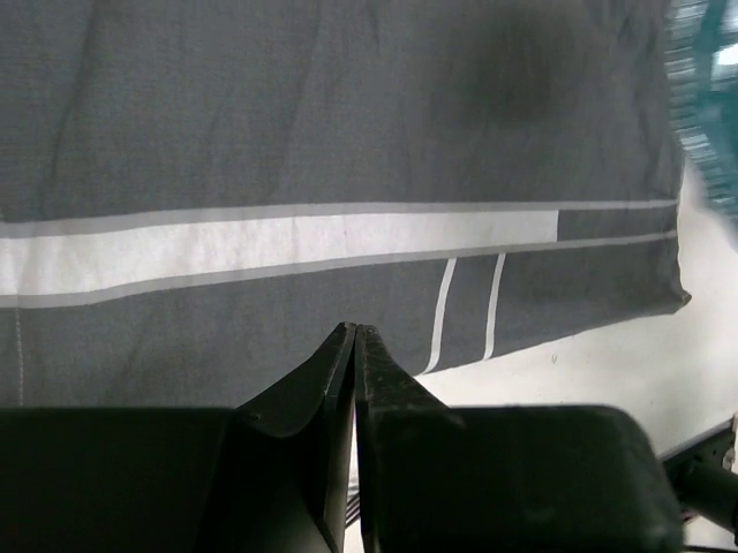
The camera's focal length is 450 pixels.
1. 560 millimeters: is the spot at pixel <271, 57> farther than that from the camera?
nope
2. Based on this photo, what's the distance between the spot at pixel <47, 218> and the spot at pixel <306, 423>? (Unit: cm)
19.6 centimeters
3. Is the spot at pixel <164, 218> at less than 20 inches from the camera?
yep
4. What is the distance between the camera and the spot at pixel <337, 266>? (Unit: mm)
271 millimeters
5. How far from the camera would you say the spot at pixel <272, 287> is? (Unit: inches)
10.0 inches
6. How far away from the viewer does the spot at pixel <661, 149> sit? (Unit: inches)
15.7 inches
